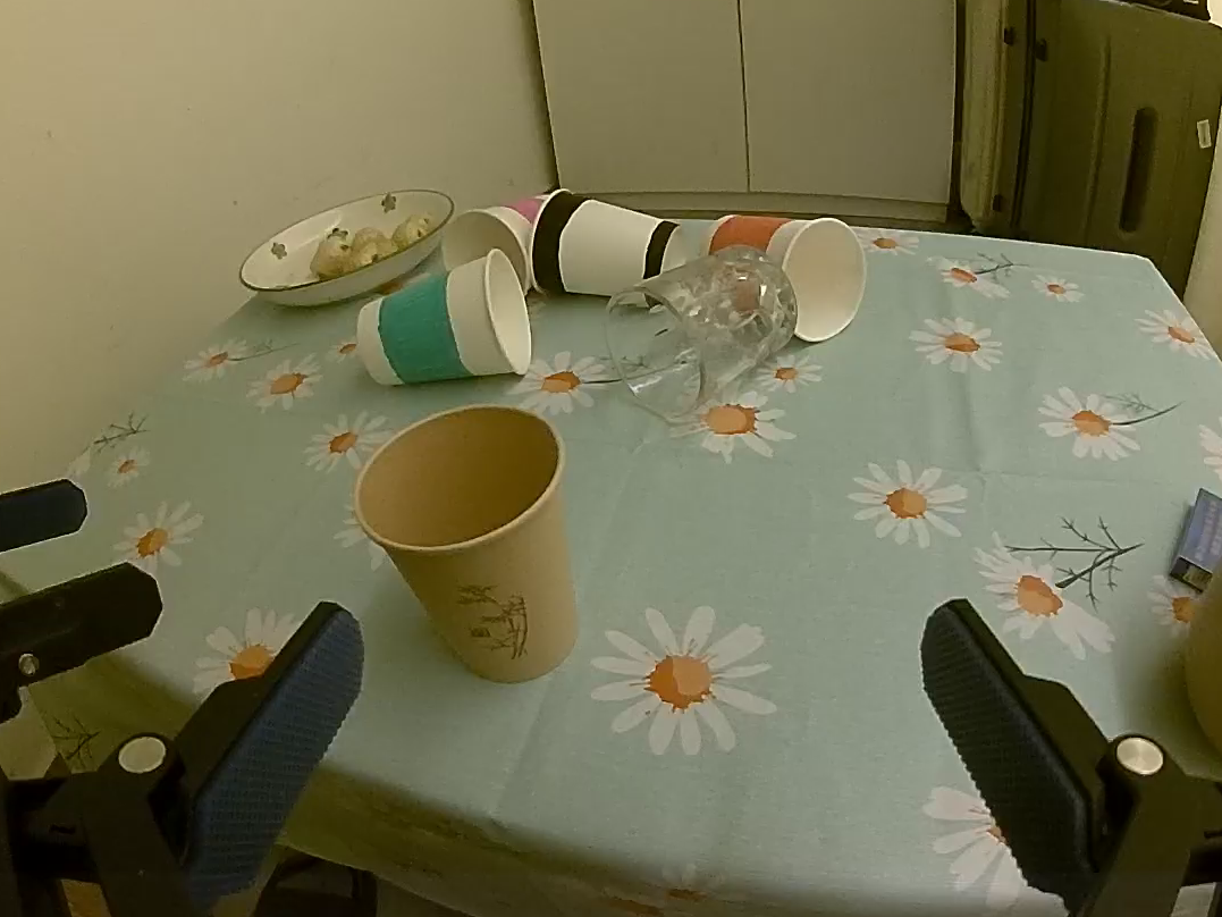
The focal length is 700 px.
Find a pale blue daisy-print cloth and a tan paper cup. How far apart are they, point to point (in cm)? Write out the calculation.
Pale blue daisy-print cloth: pixel (736, 784), depth ~ 20.6 cm
Tan paper cup: pixel (460, 497), depth ~ 25.3 cm
Gap in the image plane ~ 13.5 cm
Depth gap = 25.3 - 20.6 = 4.7 cm
Straight-line distance = sqrt(gap in the image plane**2 + depth gap**2) = sqrt(13.5**2 + 4.7**2) = 14.3 cm
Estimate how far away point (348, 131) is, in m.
1.03
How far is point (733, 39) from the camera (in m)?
1.44
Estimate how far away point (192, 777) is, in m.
0.06
